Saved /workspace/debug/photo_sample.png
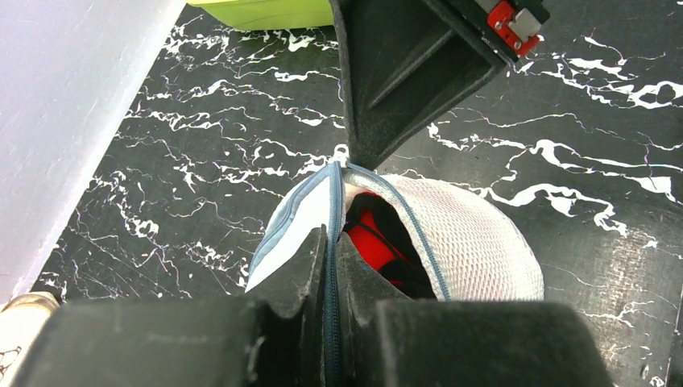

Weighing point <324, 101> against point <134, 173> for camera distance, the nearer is point <324, 101>.
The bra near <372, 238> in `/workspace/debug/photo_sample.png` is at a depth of 191 millimeters.
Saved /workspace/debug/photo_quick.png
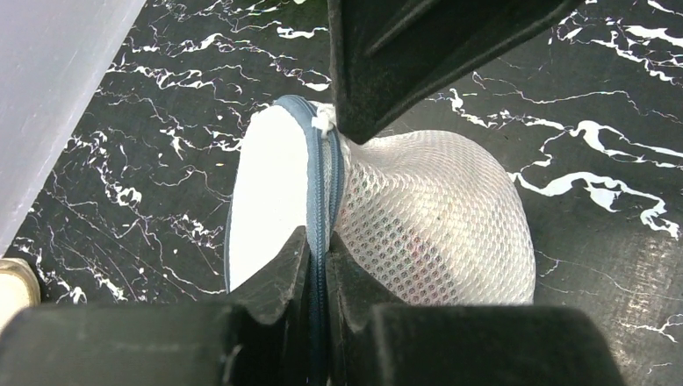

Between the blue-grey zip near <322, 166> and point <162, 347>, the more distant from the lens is the blue-grey zip near <322, 166>.
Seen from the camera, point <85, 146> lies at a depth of 501 millimeters.
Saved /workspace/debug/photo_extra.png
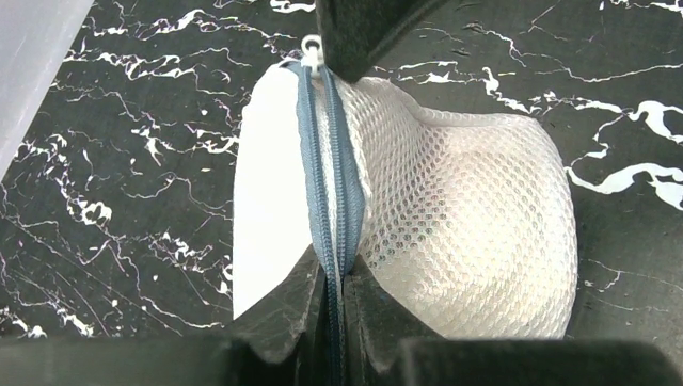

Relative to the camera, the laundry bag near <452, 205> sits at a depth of 154 millimeters.
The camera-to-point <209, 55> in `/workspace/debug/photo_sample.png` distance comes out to 528 millimeters.
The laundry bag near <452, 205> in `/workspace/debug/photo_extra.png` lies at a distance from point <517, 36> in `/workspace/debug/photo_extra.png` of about 223 millimeters.
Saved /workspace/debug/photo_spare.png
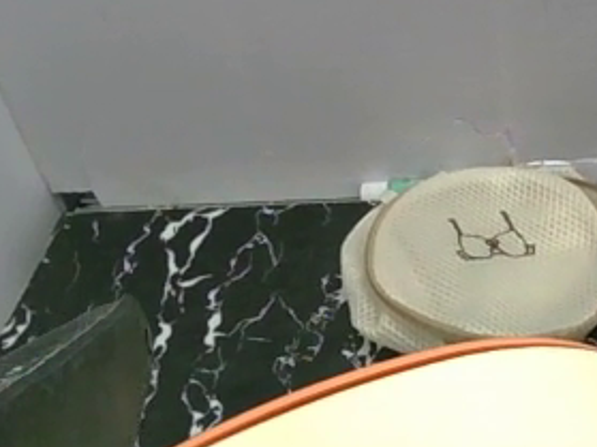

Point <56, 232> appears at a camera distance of 732 millimeters.
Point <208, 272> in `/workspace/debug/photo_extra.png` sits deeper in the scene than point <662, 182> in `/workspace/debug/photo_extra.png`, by 110 millimeters.
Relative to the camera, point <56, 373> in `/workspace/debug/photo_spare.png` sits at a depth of 120 millimeters.
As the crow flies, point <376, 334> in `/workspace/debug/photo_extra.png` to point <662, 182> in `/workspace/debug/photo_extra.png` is 258 millimeters.
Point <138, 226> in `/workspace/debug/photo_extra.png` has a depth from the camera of 418 millimeters.
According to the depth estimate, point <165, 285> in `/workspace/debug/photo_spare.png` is 660 millimeters from the camera.
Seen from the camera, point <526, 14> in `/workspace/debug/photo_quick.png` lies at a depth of 97 millimeters.
